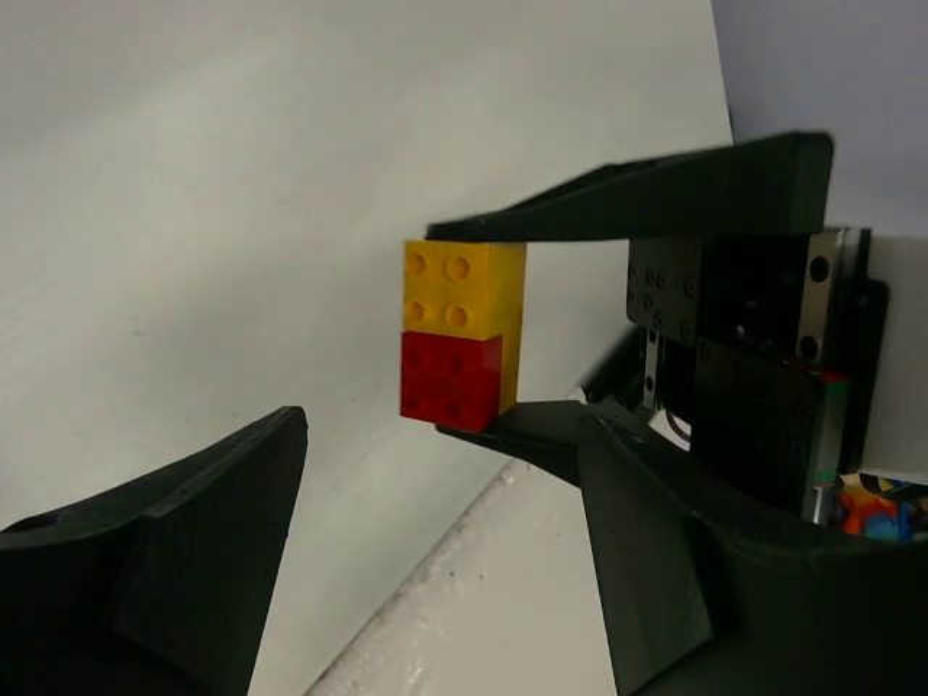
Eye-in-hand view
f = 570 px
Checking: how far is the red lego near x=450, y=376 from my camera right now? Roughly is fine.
Close to 19 cm.
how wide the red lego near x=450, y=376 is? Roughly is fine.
3 cm wide.
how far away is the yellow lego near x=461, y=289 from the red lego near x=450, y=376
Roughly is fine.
My estimate is 3 cm.
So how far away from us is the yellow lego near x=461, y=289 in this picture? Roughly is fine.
19 cm.
